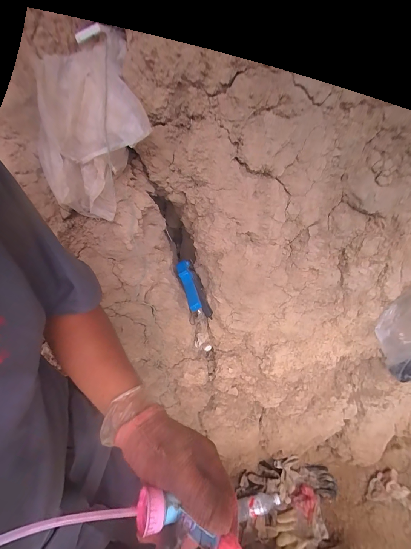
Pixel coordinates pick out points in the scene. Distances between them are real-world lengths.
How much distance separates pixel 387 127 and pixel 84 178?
0.56 m

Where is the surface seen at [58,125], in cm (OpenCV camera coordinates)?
(-22.5, -22.7, 36.5)

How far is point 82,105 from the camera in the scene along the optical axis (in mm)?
367

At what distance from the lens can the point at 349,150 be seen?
17.97 inches

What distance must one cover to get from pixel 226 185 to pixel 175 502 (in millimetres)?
431

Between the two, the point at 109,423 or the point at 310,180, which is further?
the point at 310,180

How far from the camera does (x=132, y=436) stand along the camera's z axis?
235 millimetres

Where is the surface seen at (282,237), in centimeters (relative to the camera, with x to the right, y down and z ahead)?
(16.4, -7.8, 50.4)

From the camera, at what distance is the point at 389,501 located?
3.016ft

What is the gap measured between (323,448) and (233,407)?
542mm

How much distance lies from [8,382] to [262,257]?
1.431 feet

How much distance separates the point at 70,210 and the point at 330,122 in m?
0.49

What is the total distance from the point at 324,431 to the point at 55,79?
111.1 cm

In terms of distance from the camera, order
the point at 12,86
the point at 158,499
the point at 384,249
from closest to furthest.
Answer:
the point at 158,499 < the point at 12,86 < the point at 384,249

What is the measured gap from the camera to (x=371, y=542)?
857 mm

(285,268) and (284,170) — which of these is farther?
(285,268)

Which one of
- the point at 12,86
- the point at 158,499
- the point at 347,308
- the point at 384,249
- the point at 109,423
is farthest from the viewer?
the point at 347,308

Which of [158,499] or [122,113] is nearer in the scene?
[158,499]

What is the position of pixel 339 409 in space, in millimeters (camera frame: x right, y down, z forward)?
(432, 434, 765)

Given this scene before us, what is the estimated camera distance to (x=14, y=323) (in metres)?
0.22

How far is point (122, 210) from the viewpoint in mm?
425

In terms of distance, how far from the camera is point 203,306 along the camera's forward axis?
1.805 ft

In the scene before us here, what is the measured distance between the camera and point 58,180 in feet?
1.22
